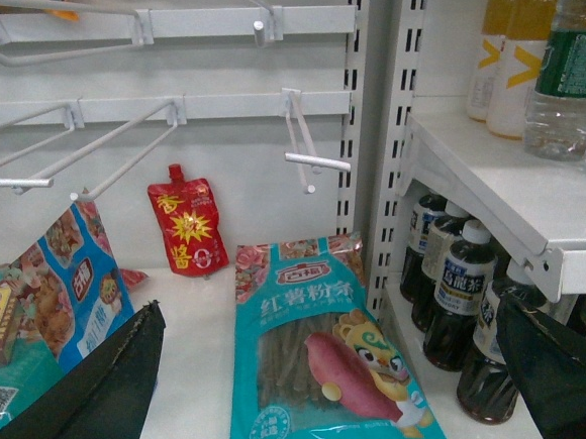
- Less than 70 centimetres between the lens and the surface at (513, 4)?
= yes
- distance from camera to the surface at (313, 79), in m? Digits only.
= 0.542
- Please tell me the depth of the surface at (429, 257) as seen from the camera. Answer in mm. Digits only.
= 556
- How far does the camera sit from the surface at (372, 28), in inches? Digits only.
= 21.2
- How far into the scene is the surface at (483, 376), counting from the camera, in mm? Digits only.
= 445
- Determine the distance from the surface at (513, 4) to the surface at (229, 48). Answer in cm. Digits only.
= 32.2
